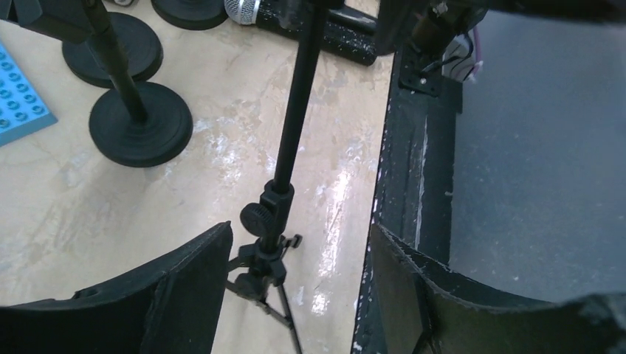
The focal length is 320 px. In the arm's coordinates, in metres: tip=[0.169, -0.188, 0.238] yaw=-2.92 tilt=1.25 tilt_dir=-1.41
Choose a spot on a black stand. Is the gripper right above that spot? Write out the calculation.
Black stand: pixel (137, 38)
Spot straight below the gripper: (281, 258)
Error right in the image ≈ -0.186 m
Error up in the image ≈ 0.287 m
Image right, in the arm's axes = (cos(yaw), sin(yaw)) = (cos(-2.92), sin(-2.92)) = (-0.976, -0.220)
Image up, in the arm's axes = (-sin(yaw), cos(yaw)) = (0.220, -0.976)
Move = error right × image right + error up × image up = -0.186 × (-0.976, -0.220) + 0.287 × (0.220, -0.976) = (0.245, -0.239) m
New position = tip + move = (0.169, -0.188) + (0.245, -0.239) = (0.414, -0.427) m
Length of the move = √(0.245² + (-0.239)²) = 0.342 m
Lined up (within 0.02 m)? 0.342 ≥ 0.02, so no
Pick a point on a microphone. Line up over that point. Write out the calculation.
Microphone: pixel (351, 25)
Spot straight below the gripper: (281, 258)
Error right in the image ≈ 0.100 m
Error up in the image ≈ 0.372 m
Image right, in the arm's axes = (cos(yaw), sin(yaw)) = (cos(-2.92), sin(-2.92)) = (-0.976, -0.220)
Image up, in the arm's axes = (-sin(yaw), cos(yaw)) = (0.220, -0.976)
Move = error right × image right + error up × image up = 0.100 × (-0.976, -0.220) + 0.372 × (0.220, -0.976) = (-0.016, -0.385) m
New position = tip + move = (0.169, -0.188) + (-0.016, -0.385) = (0.153, -0.573) m
Length of the move = √((-0.016)² + (-0.385)²) = 0.385 m
Lined up before the move (within 0.02 m)? 0.385 ≥ 0.02, so no
